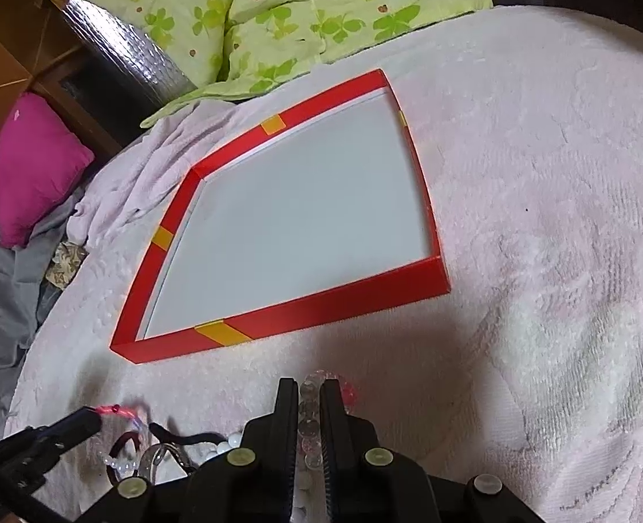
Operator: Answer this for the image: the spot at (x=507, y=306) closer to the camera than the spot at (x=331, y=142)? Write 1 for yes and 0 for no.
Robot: 1
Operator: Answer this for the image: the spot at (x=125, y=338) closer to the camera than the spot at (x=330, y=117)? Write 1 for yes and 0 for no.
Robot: 1
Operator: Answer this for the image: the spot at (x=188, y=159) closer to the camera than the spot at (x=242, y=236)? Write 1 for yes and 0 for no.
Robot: 0
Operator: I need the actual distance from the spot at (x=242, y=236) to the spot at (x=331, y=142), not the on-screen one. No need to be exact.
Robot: 121 mm.
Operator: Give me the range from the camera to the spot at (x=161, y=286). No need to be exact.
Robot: 321 mm.
